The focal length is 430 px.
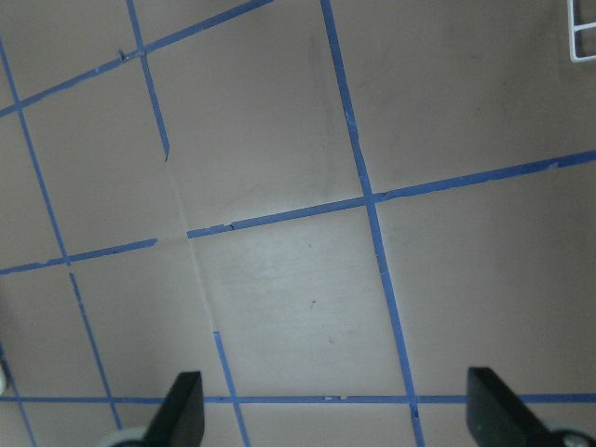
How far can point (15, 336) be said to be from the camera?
76.1 centimetres

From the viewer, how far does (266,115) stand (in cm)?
49.9

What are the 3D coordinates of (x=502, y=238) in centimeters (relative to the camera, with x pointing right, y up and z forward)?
(20.2, -1.5, 43.3)

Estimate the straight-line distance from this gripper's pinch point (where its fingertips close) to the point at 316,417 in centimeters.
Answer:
44.3

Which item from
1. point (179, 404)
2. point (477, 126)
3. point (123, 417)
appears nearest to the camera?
point (179, 404)

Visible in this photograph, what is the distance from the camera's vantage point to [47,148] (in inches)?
25.08

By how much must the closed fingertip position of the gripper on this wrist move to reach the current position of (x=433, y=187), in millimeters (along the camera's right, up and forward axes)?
(126, 95, 287)

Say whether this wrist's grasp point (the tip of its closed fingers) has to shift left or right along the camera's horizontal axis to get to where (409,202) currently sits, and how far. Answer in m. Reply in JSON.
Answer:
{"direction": "right", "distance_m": 0.104}

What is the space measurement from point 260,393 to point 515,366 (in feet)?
1.05

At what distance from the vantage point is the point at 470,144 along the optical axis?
1.399ft

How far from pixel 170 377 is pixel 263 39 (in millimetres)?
485

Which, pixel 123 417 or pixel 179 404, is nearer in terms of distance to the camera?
pixel 179 404

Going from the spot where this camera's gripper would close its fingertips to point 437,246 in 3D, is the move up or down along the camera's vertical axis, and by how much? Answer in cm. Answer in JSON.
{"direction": "up", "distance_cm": 3.4}

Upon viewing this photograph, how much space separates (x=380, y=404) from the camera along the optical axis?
52.1cm

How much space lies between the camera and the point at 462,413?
0.48 m

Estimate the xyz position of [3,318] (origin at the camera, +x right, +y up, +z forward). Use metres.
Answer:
(-0.526, -0.169, 0.763)

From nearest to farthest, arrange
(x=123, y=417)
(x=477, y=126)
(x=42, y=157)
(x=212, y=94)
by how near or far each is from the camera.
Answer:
(x=477, y=126) < (x=212, y=94) < (x=42, y=157) < (x=123, y=417)

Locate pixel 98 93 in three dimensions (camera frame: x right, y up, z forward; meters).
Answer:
(-0.271, 0.175, 0.582)

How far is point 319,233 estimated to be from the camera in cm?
50.5

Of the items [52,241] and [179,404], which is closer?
[179,404]

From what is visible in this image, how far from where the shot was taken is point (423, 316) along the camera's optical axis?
1.573ft

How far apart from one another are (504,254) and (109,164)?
0.51 metres

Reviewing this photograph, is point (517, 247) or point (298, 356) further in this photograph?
point (298, 356)

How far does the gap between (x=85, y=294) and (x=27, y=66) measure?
346mm

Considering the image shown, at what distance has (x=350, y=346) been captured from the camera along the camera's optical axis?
0.52m

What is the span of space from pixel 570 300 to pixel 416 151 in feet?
0.69

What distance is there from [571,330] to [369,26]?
1.195ft
